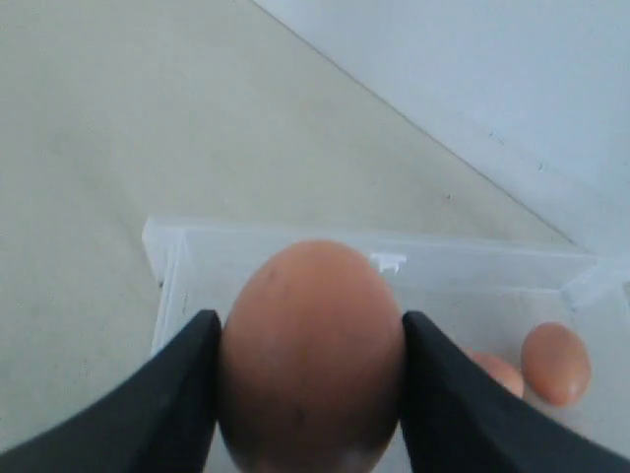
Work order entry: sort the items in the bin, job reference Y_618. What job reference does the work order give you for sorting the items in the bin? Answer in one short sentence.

The job reference is Y_618.

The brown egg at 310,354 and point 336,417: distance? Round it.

1 cm

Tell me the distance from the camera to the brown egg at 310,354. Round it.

9 cm

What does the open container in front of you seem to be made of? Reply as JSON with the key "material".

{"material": "plastic"}

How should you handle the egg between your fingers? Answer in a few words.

Gently, without squeezing hard

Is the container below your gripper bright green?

No, the container is white or a pale, whitish colour.

